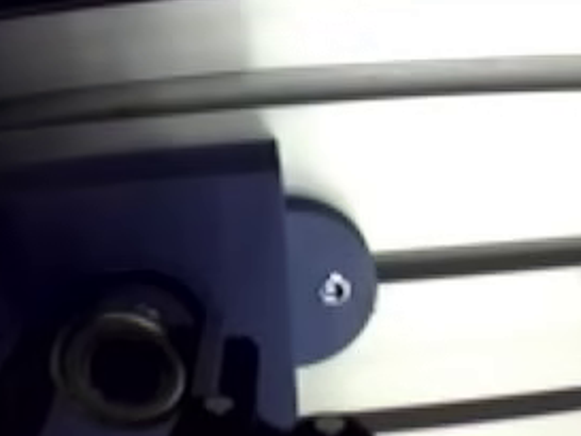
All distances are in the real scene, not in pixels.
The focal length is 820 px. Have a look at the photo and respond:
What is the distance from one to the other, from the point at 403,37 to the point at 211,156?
54 mm

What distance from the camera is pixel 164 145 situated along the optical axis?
0.647 feet

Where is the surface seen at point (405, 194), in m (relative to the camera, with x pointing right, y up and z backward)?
(0.029, 0.006, -0.207)

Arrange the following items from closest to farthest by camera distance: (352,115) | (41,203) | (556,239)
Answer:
(41,203) → (352,115) → (556,239)

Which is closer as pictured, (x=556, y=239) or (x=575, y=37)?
(x=575, y=37)

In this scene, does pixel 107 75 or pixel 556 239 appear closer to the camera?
pixel 107 75

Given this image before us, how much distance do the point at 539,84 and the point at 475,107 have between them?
2.0 cm

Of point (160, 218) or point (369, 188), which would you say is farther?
point (369, 188)

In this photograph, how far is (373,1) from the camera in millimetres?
189

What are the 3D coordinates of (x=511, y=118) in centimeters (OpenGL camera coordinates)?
(5.6, 2.6, -20.1)

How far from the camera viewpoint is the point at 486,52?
0.639 ft

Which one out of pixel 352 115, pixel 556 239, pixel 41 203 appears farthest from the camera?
pixel 556 239

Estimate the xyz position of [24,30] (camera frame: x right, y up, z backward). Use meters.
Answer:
(-0.064, 0.046, -0.187)

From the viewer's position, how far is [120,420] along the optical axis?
0.18 meters

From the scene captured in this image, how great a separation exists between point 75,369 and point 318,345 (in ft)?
0.21

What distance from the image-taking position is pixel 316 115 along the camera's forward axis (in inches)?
7.84

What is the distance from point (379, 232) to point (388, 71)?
0.04 metres

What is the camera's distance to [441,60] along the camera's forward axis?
201mm

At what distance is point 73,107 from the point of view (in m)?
0.20

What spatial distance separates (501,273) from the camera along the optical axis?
0.22 m

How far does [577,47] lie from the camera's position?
0.640 feet

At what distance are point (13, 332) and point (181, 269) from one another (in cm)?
4.1
